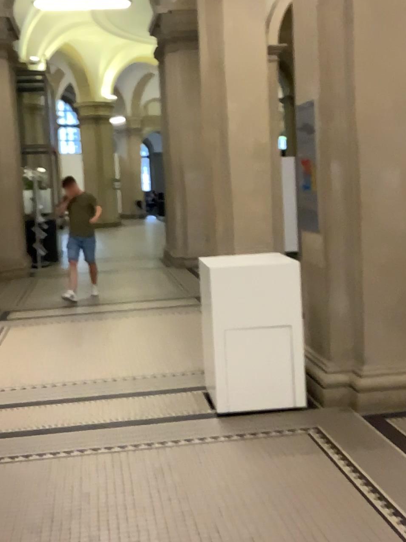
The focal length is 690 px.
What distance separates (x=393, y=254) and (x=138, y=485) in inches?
87.7

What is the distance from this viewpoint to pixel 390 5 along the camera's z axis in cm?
440

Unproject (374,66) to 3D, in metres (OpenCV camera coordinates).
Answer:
(1.11, -1.33, 4.44)

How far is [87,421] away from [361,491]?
1.87m

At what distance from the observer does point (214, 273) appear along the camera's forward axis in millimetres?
4523

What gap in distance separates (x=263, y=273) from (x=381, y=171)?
1.02 m

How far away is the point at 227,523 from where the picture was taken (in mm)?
3192

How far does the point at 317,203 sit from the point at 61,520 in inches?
104

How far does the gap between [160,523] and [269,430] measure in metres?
1.27

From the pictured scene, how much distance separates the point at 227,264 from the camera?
4.54 metres

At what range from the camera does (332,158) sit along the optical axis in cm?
464

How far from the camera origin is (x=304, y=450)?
400 centimetres

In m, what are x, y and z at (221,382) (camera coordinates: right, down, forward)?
(0.12, 0.73, 4.59)

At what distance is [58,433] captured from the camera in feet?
14.3

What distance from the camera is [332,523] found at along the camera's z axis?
124 inches

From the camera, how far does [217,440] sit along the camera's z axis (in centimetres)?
420

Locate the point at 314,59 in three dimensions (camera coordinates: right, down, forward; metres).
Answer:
(0.78, -1.49, 4.80)
